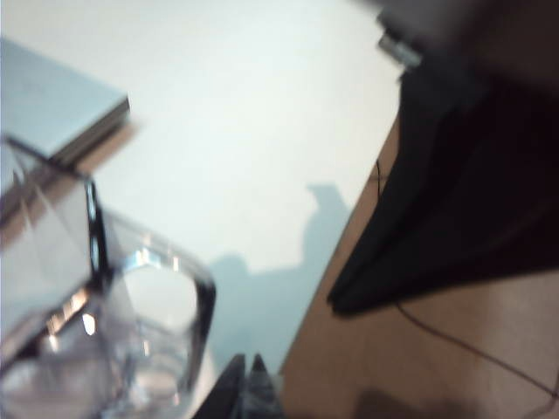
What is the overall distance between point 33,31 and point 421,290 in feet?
1.146

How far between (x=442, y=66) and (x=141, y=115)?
0.708ft

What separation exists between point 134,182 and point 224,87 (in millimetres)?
112

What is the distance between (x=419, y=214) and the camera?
126 millimetres

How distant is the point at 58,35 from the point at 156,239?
0.704 ft

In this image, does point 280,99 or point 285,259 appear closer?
point 285,259

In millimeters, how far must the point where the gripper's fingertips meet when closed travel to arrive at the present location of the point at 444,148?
82

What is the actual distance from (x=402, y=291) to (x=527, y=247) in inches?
1.61

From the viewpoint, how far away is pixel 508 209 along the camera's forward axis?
0.098 metres

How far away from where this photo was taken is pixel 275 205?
243 mm

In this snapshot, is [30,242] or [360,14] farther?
[360,14]

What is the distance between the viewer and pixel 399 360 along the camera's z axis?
3.013 feet

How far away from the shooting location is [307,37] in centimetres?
37.0

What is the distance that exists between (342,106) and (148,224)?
177mm

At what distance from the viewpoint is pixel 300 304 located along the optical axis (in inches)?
8.12

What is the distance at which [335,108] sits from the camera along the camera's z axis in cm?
31.1

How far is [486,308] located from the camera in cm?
103.0

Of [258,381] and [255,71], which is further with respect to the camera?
[255,71]

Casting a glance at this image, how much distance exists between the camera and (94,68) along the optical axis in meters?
0.297

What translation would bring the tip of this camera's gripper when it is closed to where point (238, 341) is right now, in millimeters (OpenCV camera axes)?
(-14, 25, 95)

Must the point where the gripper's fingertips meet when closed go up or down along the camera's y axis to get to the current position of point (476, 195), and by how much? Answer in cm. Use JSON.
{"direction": "up", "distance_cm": 4.2}

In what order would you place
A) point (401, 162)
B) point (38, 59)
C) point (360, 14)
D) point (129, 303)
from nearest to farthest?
point (401, 162) < point (129, 303) < point (38, 59) < point (360, 14)

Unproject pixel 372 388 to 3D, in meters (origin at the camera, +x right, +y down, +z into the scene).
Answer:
(0.188, 0.390, 0.875)

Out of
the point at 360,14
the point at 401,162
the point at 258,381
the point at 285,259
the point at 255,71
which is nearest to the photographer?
the point at 258,381

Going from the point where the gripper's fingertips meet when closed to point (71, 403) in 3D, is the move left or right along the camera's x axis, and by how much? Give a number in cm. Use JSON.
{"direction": "left", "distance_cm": 7.6}

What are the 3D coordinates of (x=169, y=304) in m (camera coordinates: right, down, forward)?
(-0.058, 0.046, 0.196)

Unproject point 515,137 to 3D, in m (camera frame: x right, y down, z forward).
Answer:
(0.054, -0.017, 0.095)
